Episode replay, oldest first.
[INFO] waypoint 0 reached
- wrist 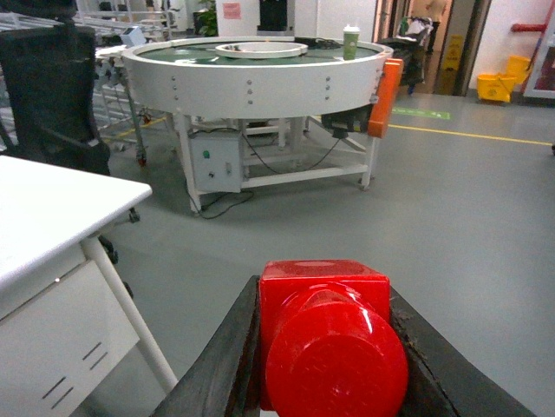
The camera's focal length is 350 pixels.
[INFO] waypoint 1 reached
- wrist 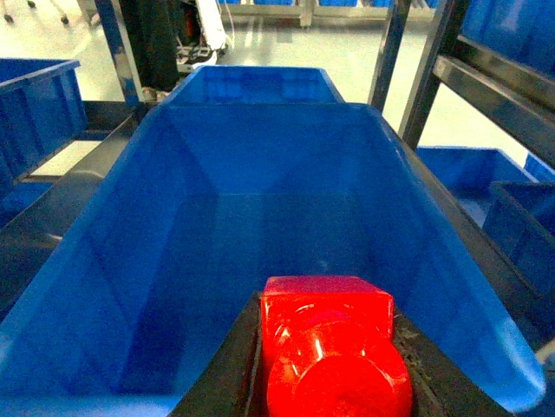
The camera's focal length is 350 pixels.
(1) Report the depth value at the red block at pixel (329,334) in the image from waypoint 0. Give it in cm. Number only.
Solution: 6.5
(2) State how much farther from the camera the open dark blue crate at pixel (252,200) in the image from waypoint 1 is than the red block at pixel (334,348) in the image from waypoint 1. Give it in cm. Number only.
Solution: 53.3
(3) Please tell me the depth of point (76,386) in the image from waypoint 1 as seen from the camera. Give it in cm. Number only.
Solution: 26.8
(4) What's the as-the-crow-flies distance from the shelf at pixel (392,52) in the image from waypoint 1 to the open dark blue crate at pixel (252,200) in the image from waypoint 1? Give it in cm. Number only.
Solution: 55.9
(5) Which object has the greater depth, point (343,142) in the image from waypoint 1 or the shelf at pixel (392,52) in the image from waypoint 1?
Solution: shelf at pixel (392,52) in the image from waypoint 1
